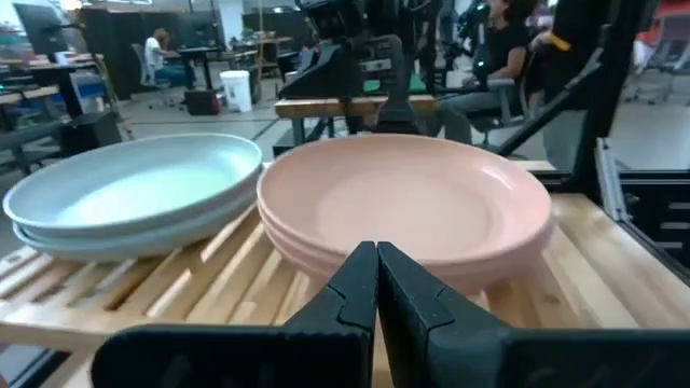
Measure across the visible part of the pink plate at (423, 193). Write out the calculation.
Actual size ~ 18.7 cm
Opposite edges: (260, 179), (549, 220)
Apparent size = sqrt((549 - 260)**2 + (220 - 179)**2) = 292 px
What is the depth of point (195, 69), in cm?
439.3
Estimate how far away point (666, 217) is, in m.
0.687
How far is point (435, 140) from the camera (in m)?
0.323
